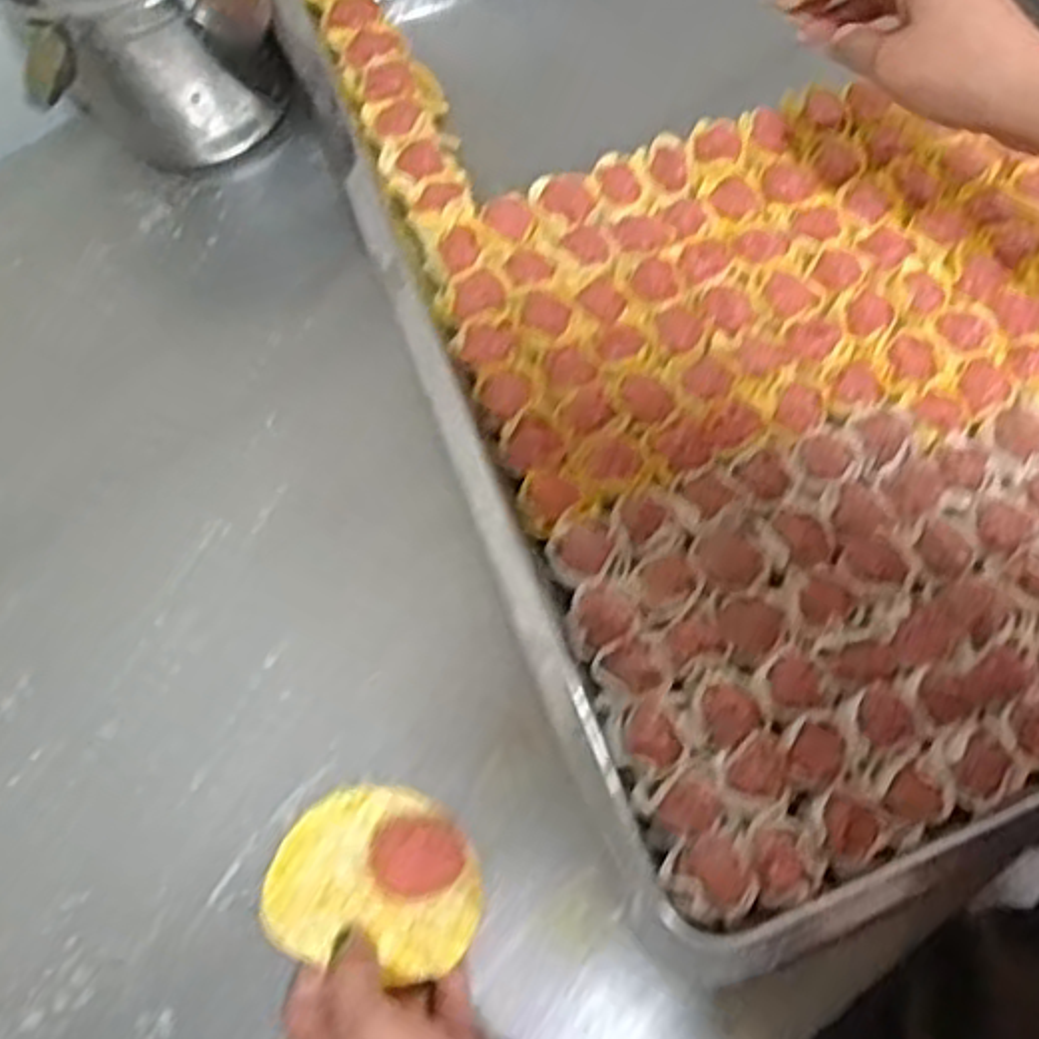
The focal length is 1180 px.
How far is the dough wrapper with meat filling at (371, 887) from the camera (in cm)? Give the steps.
Edge pixels: (260, 887), (483, 887)
True size ≈ 9.1 cm
Size in the image = 483 - 260 = 223 px
Distance from the camera = focal length × true size / size in the image = 1180 × 9.1 / 223 = 48.2 cm
